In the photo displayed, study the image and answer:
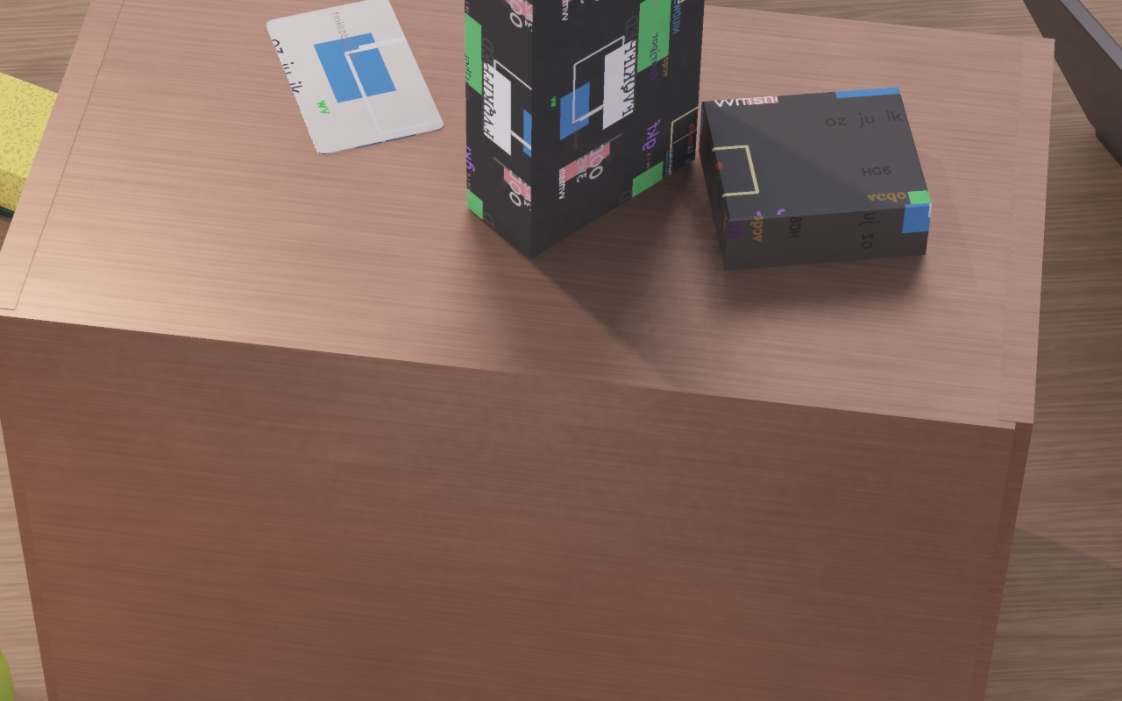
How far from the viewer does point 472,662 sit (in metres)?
1.388

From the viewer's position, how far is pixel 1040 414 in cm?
165.8

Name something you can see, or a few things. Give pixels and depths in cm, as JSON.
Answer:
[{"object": "box", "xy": [813, 179], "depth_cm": 128.4}]

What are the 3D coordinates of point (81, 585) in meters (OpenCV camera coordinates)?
(-0.204, 0.100, 1.388)

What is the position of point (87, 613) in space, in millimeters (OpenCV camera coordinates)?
(-203, 113, 1402)

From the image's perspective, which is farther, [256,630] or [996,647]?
[996,647]

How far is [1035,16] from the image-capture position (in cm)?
169.5

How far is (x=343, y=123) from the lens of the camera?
1344mm

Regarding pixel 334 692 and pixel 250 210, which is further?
pixel 334 692

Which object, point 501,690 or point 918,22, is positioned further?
point 918,22

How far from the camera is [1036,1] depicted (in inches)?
64.94

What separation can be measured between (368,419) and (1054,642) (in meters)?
0.431

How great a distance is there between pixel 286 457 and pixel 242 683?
15.7 cm

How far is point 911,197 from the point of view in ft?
4.193

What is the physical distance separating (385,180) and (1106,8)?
2.238 feet

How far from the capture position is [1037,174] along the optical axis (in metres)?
1.329

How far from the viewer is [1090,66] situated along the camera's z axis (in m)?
1.624

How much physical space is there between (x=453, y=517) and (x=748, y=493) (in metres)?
0.123
